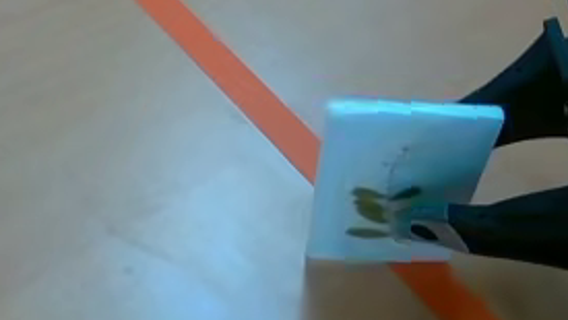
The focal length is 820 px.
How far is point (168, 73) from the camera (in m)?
0.401
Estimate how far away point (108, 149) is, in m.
0.372
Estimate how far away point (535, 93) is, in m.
0.298
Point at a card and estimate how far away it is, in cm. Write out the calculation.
Location: (399, 178)
Endpoints: (317, 177), (476, 187)
Size in the image = sqrt((476 - 317)**2 + (187 - 177)**2) = 159 px
Physical size ~ 6.0 cm
Distance from the camera = focal length * physical size / size in the image = 820 * 6.0 / 159 = 30.9 cm
